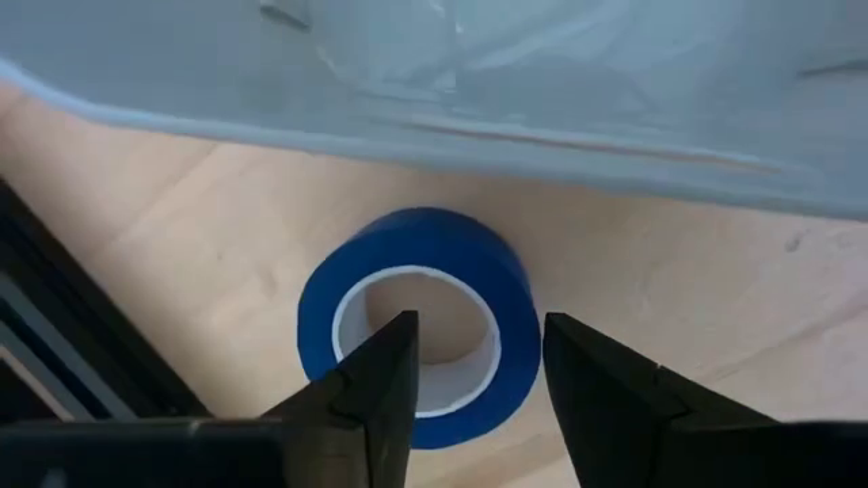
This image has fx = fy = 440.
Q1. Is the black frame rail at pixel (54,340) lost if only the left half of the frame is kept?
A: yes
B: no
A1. B: no

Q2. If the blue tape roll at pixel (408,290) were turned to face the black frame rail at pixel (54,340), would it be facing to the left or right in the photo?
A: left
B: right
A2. A: left

